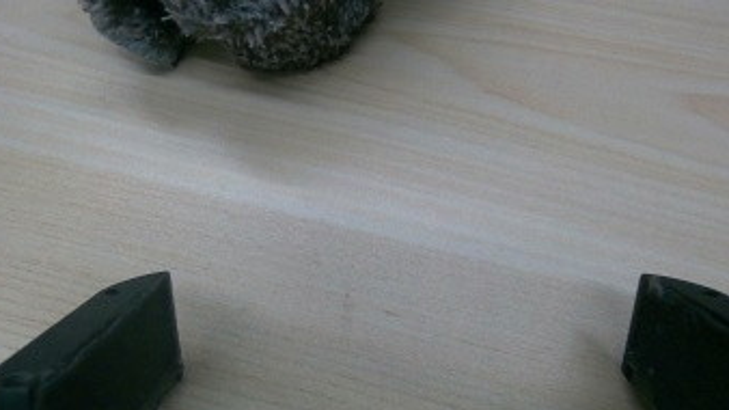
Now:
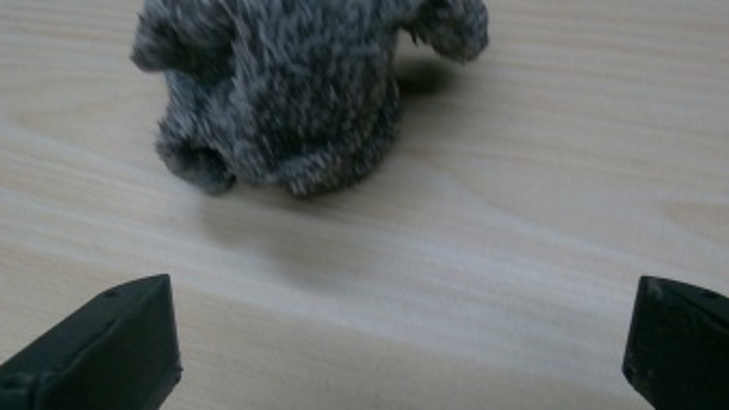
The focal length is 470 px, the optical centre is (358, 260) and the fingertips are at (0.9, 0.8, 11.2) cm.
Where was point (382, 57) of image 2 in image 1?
out of view
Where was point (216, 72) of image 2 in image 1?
out of view
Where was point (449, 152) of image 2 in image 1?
[438, 36]
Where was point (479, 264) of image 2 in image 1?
[473, 152]
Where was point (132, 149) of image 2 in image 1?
[56, 22]
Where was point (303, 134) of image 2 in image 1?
out of view
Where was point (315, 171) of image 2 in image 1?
[278, 18]
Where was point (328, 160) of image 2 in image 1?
[294, 5]
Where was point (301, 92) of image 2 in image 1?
out of view
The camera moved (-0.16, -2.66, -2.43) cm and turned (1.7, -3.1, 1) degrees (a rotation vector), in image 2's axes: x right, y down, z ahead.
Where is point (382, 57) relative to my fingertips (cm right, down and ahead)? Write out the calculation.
In image 1: out of view, so can't triangulate
Depth ≈ 12.1 cm
Right of the camera = (x - centre x) * depth / focal length = (382 - 358) * 12.1 / 470 = 0.6 cm
Down from the camera = (y - centre y) * depth / focal length = (57 - 260) * 12.1 / 470 = -5.2 cm
From the fingertips = (right, down, depth) - fingertips = (0.6, -5.2, 12.1) - (0.9, 0.8, 11.2) = (-0.3, -6.0, 0.9) cm
Between the fingers? no
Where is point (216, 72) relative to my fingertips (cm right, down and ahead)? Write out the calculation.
In image 1: out of view, so can't triangulate
Depth ≈ 13.6 cm
Right of the camera = (x - centre x) * depth / focal length = (216 - 358) * 13.6 / 470 = -4.1 cm
Down from the camera = (y - centre y) * depth / focal length = (72 - 260) * 13.6 / 470 = -5.4 cm
From the fingertips = (right, down, depth) - fingertips = (-4.1, -5.4, 13.6) - (0.9, 0.8, 11.2) = (-5.0, -6.2, 2.4) cm
Between the fingers? no
